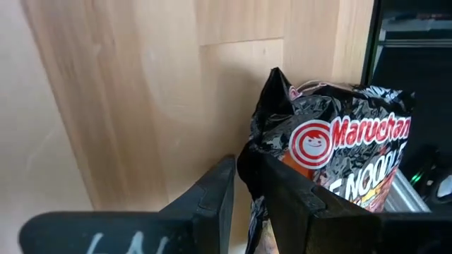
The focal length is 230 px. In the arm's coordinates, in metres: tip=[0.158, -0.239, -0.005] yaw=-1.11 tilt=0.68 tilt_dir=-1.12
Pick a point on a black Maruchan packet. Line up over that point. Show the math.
Black Maruchan packet: pixel (330, 127)
Going straight down, the gripper lands at: (249, 168)
Offset right in the picture ≈ 0.029 m
Offset up in the picture ≈ 0.020 m
Picture right, in the arm's axes = (cos(yaw), sin(yaw)) = (cos(-1.11), sin(-1.11)) = (0.445, -0.896)
Picture up, in the arm's axes = (-sin(yaw), cos(yaw)) = (0.896, 0.445)
Move = offset right · picture right + offset up · picture up = 0.029 · (0.445, -0.896) + 0.020 · (0.896, 0.445) = (0.031, -0.017) m
Target = tip + move = (0.158, -0.239) + (0.031, -0.017) = (0.189, -0.256) m
Length of the move = √(0.031² + (-0.017)²) = 0.035 m
Lined up before the move (within 0.02 m)? 0.035 ≥ 0.02, so no
